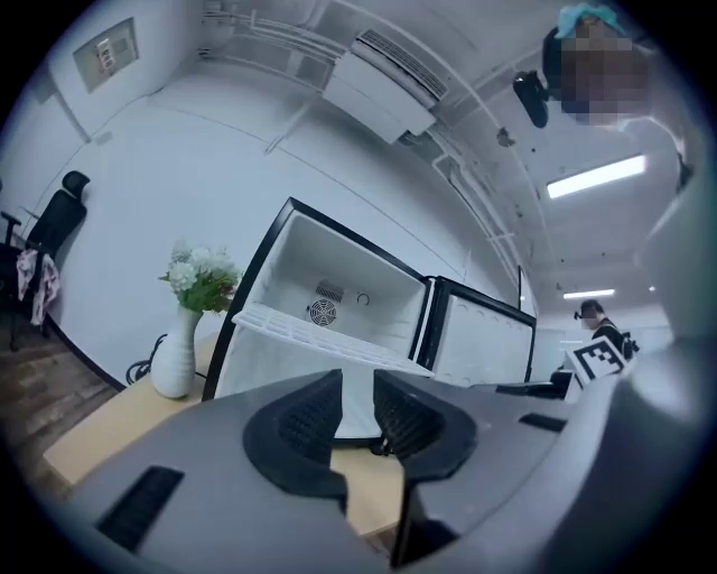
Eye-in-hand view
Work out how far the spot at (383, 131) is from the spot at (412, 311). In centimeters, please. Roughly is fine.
182

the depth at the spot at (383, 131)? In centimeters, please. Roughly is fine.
131

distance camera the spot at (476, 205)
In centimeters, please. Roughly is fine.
165

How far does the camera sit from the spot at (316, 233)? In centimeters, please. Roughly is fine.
34

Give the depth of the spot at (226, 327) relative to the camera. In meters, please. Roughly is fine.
0.23

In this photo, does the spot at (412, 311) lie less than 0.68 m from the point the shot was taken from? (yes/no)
yes

